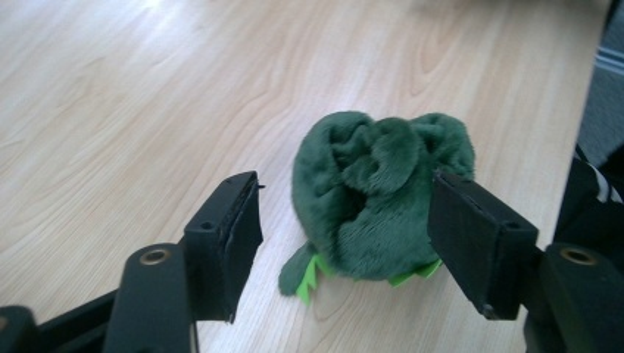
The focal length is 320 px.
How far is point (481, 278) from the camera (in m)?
0.08
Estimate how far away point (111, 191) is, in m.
0.25
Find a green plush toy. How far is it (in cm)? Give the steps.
Position in the image: (367, 161)
Endpoints: (375, 279), (378, 121)
Apparent span = sqrt((378 - 375)**2 + (279 - 121)**2) = 158 px
Real span ~ 8.2 cm
Distance from the camera = focal length * real span / apparent span = 320 * 8.2 / 158 = 16.6 cm
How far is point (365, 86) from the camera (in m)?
0.28
